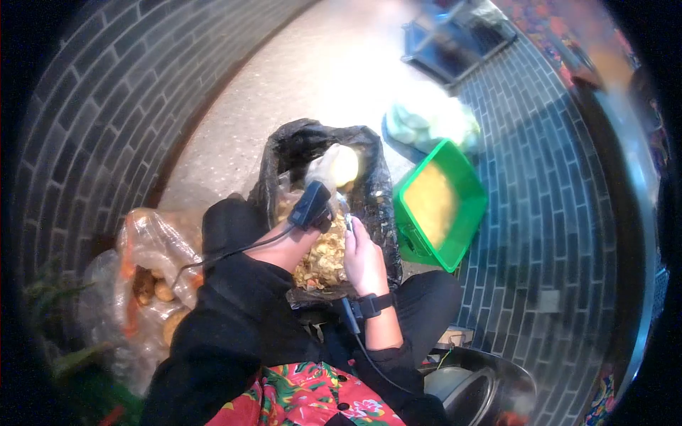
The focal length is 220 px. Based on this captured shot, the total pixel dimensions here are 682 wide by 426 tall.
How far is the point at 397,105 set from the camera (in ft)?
3.422

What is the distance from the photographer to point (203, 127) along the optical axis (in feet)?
2.475

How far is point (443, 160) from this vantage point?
3.126ft

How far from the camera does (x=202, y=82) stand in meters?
0.596

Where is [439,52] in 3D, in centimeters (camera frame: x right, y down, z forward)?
(77.7, -132.9, 126.8)

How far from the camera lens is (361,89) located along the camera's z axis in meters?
1.074

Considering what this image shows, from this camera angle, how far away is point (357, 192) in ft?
2.690

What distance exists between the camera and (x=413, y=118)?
3.022ft

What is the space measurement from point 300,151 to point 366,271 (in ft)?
1.364

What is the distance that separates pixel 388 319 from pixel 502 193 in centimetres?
96.7

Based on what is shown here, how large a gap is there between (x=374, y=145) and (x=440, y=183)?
0.507m

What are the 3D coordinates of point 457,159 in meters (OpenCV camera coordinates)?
(0.540, -0.269, 0.913)

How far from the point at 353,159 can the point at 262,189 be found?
0.271 metres

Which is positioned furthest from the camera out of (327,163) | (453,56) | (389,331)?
(453,56)

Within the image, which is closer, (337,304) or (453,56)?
(337,304)

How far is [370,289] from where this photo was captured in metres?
0.307

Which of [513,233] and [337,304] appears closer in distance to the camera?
[337,304]

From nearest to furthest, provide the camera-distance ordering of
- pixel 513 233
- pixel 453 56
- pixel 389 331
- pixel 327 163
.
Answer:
pixel 389 331 → pixel 327 163 → pixel 513 233 → pixel 453 56

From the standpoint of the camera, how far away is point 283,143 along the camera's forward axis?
22.54 inches

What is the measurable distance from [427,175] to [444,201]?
6.05 inches

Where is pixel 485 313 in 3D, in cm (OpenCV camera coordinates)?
(61.3, 42.1, 73.0)

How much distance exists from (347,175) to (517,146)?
1.006 metres
